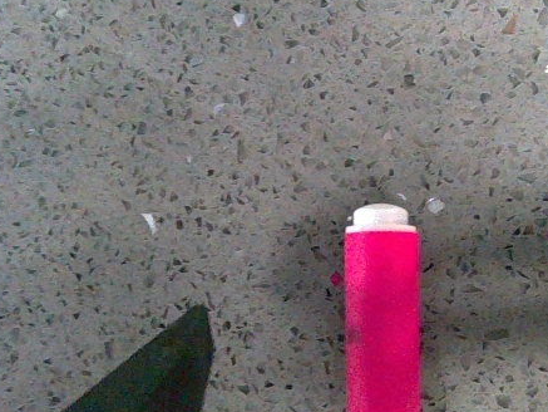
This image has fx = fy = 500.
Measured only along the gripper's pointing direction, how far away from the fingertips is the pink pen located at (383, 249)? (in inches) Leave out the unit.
0.3
